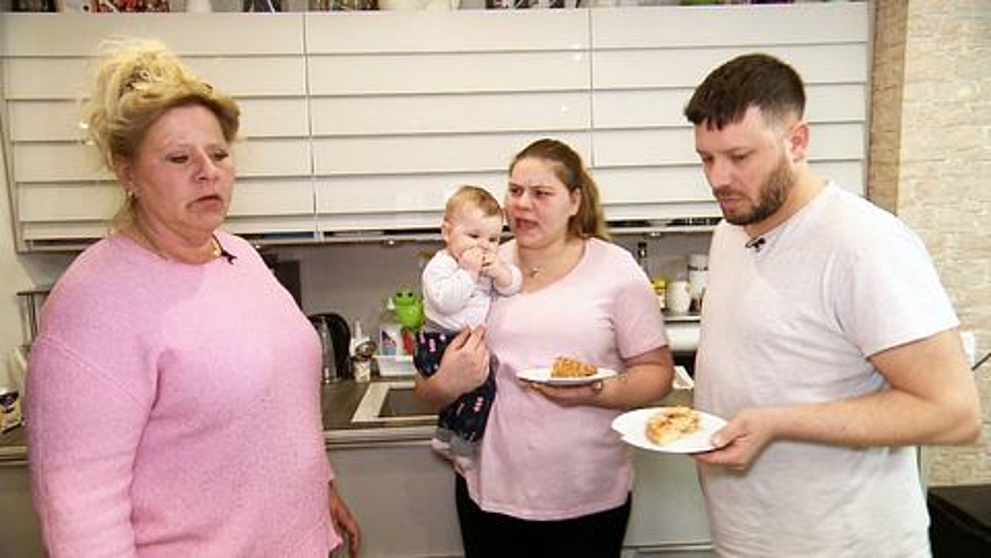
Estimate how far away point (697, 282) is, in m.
2.701
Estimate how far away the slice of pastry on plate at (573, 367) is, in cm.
136.3
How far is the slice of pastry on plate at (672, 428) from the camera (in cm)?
120.1
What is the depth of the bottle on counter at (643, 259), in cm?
277.5
